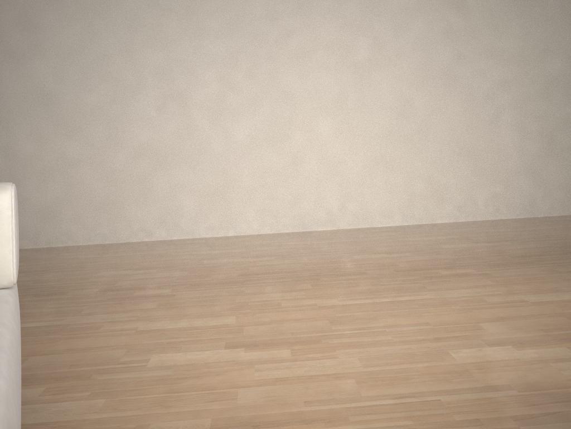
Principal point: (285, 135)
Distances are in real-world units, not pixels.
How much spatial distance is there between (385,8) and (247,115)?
1514 millimetres

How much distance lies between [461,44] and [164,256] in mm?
3008

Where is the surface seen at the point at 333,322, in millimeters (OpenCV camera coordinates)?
(175, 676, 1774)

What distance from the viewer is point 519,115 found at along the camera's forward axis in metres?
4.25

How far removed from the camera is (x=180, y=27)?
413cm

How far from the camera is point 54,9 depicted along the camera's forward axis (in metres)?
4.08

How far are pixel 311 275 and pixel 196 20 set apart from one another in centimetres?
251

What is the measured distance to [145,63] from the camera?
161 inches

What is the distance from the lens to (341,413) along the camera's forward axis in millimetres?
1140

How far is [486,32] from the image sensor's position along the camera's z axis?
14.0 feet

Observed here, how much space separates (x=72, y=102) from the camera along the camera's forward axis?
4.05 metres

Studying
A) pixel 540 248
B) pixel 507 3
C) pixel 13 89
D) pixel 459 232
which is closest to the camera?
pixel 540 248

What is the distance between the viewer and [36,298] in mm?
2344

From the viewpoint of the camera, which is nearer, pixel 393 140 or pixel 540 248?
pixel 540 248

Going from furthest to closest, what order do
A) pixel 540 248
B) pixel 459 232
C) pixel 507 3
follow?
pixel 507 3
pixel 459 232
pixel 540 248

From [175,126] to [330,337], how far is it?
2776mm

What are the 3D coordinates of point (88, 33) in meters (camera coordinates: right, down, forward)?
(-1.64, -0.86, 4.08)

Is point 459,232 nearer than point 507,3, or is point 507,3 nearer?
point 459,232

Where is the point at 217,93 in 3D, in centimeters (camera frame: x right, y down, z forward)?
(-58, -36, 412)

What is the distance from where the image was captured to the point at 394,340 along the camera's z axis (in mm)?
1571

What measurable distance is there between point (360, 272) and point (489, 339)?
3.36ft

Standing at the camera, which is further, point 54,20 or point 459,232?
point 54,20

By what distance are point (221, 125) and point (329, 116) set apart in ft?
3.01
